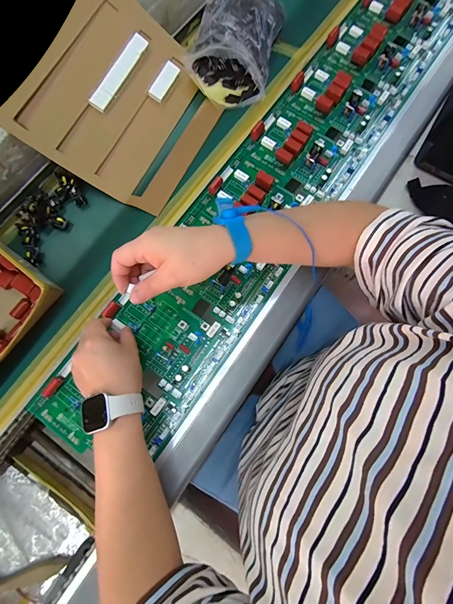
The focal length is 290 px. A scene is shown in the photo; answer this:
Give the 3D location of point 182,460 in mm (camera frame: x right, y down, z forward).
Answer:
(-54, 192, 356)

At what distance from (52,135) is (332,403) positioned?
50.7 centimetres

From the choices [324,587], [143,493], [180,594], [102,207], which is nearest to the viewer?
[324,587]

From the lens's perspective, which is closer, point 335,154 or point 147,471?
point 147,471

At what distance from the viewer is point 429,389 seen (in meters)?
0.214

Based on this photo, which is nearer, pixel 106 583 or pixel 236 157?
pixel 106 583

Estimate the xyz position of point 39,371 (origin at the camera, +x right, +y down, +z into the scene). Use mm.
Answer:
(-244, 91, 384)

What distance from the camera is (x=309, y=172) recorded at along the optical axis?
1.514 feet

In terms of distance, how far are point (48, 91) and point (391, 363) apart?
0.572 metres

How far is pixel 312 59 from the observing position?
0.523 meters

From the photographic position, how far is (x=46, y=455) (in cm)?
46.1

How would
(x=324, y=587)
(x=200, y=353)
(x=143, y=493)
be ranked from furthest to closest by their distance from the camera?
1. (x=200, y=353)
2. (x=143, y=493)
3. (x=324, y=587)

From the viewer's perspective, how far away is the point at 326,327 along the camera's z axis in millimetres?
565

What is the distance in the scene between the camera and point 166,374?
1.291 ft

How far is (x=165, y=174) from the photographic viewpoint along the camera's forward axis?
0.447m

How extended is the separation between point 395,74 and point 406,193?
0.272 metres

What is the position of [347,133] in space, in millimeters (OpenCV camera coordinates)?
(196, -272, 475)

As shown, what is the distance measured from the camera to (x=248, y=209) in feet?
0.960

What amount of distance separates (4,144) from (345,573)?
60.9 centimetres

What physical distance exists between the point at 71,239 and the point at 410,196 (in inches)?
28.56

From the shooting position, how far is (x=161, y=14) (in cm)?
51.8

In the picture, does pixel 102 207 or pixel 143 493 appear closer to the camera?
pixel 143 493

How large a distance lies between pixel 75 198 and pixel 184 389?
320 millimetres
